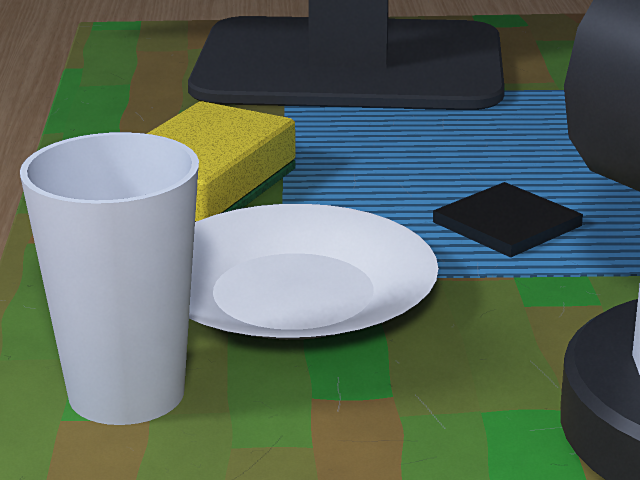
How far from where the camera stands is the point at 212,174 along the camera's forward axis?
82.3cm

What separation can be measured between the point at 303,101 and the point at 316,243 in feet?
0.73

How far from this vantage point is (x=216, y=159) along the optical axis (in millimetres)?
842

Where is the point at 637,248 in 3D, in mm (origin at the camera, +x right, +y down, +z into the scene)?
(175, 5, 812)

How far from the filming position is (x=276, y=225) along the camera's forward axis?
81.1cm

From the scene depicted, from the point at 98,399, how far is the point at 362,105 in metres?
0.40

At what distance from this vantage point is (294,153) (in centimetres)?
90.5

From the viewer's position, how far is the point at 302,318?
736mm

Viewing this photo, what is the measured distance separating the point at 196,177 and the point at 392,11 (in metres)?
2.67

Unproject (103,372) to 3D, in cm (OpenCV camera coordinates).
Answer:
(-9.5, 5.8, 64.5)

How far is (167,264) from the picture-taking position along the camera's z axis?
628 millimetres

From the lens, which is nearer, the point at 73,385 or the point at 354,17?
the point at 73,385

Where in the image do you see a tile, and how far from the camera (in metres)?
[507,219], 0.829 metres

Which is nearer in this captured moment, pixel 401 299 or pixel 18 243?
pixel 401 299

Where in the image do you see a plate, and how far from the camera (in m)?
(305,270), 0.782 m

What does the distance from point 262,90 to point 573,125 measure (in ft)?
1.43

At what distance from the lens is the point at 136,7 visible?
3286mm

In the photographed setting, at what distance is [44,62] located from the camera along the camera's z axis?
296.1 cm
